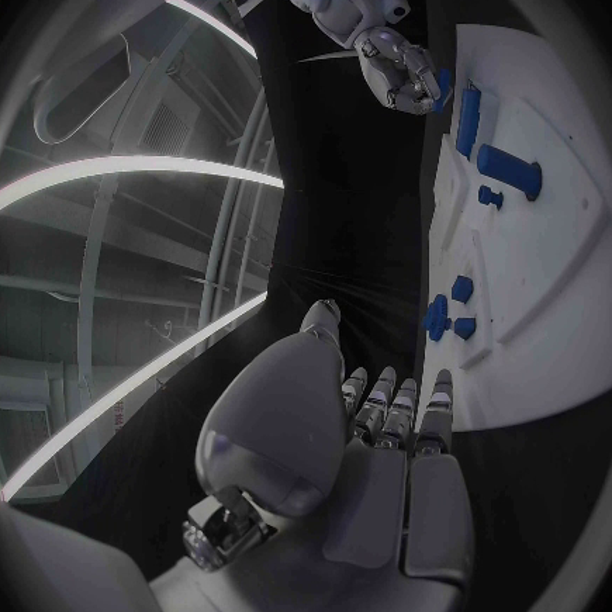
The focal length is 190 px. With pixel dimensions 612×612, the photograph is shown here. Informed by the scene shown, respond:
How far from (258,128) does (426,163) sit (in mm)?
3079

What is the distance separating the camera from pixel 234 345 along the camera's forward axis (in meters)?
1.200

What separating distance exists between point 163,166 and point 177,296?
4.748ft

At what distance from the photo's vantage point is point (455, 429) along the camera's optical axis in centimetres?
14.6

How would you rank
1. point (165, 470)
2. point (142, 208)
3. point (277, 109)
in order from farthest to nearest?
point (142, 208), point (277, 109), point (165, 470)

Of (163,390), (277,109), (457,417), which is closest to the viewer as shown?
(457,417)

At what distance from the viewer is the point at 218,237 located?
7.014 ft

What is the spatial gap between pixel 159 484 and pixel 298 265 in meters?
1.541

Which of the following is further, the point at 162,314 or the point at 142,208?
the point at 162,314

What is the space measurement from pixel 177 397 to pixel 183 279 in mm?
1843

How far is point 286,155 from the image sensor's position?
1.530m

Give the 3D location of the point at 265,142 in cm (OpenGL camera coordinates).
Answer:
(-67.6, 220.4, -272.2)

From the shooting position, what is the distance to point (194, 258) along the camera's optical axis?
2168mm

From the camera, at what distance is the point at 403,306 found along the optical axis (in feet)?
3.504

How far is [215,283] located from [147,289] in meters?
0.893

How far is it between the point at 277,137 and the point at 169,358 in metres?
1.909

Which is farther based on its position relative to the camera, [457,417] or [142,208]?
[142,208]

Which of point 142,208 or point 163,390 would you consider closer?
point 163,390

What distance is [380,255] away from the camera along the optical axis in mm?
1235

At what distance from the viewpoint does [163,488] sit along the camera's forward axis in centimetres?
47.5

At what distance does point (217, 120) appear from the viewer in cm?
216.4

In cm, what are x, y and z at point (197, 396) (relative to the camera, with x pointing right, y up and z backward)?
(-58.0, -38.0, -86.8)

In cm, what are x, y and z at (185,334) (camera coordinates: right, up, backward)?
(-179.1, -31.7, -245.5)
